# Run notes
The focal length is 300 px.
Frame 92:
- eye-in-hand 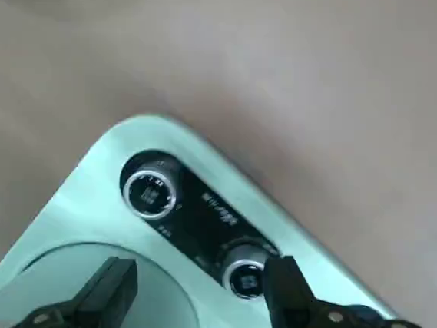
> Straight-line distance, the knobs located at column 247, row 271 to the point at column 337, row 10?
20.3 cm
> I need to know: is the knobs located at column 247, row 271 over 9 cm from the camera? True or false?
True
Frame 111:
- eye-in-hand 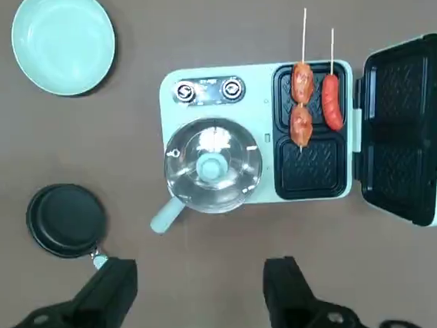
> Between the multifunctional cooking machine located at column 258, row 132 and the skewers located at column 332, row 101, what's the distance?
14.0 cm
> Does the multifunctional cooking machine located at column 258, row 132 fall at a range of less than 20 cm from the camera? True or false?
False
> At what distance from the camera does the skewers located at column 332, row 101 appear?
52.5 cm
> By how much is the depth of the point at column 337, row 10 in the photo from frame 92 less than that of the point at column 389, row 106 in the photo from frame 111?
23.2 cm
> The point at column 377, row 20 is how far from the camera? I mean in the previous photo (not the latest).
22.6 cm
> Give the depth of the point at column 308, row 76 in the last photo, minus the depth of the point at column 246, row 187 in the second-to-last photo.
31.9 cm
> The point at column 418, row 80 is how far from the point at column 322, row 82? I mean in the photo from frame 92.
7.6 cm
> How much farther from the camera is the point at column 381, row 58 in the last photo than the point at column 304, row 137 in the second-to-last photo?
22.1 cm
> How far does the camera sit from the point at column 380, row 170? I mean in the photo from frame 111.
48.8 cm
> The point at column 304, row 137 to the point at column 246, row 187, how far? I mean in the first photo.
8.0 cm
